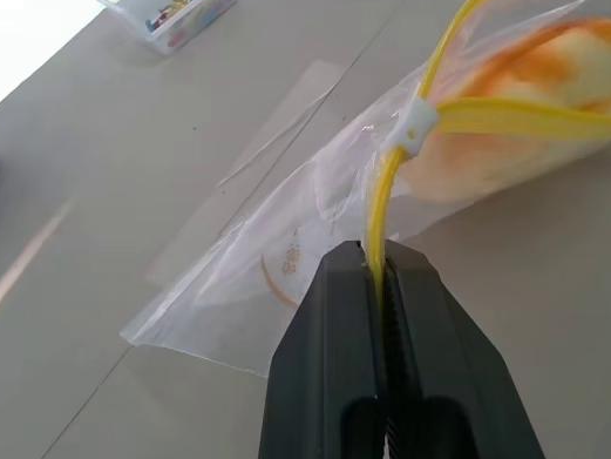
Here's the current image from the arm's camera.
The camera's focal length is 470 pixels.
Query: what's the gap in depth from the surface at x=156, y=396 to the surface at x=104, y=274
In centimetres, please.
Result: 6.6
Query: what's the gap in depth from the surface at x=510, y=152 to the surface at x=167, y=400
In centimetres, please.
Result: 6.5
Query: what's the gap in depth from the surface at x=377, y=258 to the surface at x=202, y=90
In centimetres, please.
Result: 27.2
